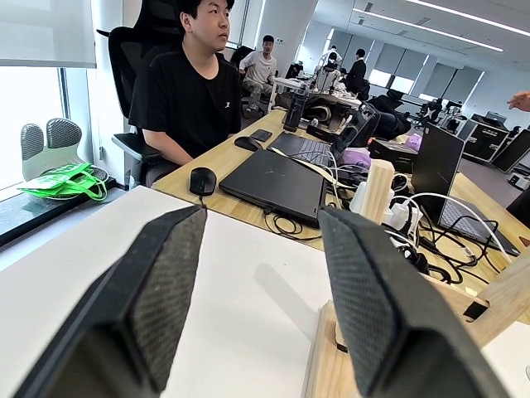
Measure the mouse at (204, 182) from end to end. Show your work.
Real size ≈ 5.8 cm
Edges: (190, 182), (216, 182)
Size in the image = 216 - 190 = 26 px
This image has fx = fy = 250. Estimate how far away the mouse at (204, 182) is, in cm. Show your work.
Depth = focal length * real size / size in the image = 250 * 5.8 / 26 = 55.8 cm
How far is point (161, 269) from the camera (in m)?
0.064
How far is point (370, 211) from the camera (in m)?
0.246
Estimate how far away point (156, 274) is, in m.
0.062
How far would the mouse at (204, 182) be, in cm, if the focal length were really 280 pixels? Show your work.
Depth = focal length * real size / size in the image = 280 * 5.8 / 26 = 62.5 cm
